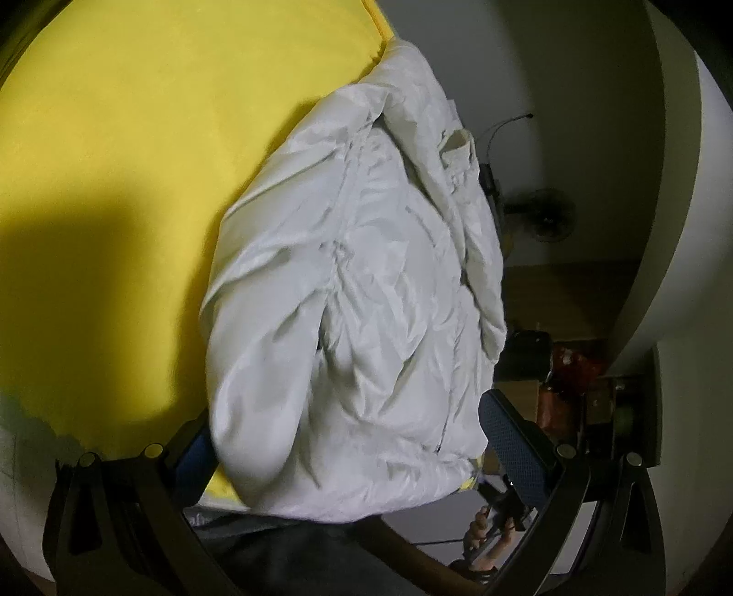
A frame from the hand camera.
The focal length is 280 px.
camera range gap the fan at (545, 216) over pixel (290, 309) = 149 centimetres
pixel (254, 249) range from camera = 11 centimetres
pixel (145, 434) z-depth = 8 centimetres
pixel (467, 441) distance from viewpoint = 35 centimetres
pixel (573, 364) depth (from camera) = 163 centimetres
measured distance pixel (467, 441) to the fan at (545, 216) = 189 centimetres
pixel (287, 361) vs pixel (448, 141) farther = Pixel (448, 141)
